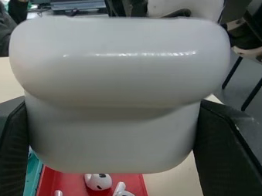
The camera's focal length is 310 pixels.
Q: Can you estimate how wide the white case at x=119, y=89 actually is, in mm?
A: Probably around 50 mm.
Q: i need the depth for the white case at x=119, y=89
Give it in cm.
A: Roughly 7.3 cm from the viewpoint.
